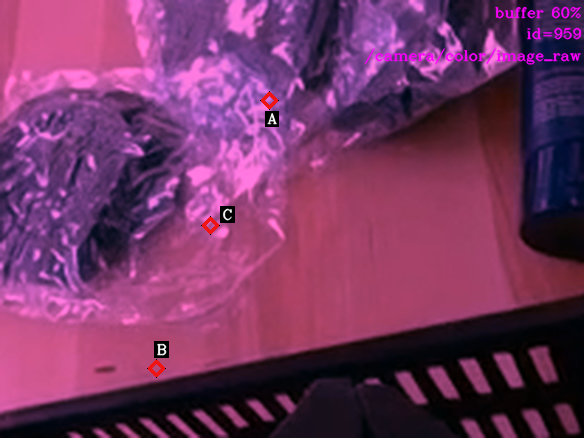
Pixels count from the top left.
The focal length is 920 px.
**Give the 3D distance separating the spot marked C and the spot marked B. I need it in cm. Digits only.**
4.8

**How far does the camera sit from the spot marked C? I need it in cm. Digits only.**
28.4

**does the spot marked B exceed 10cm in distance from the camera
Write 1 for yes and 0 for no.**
1

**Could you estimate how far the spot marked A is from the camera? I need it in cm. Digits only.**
28.2

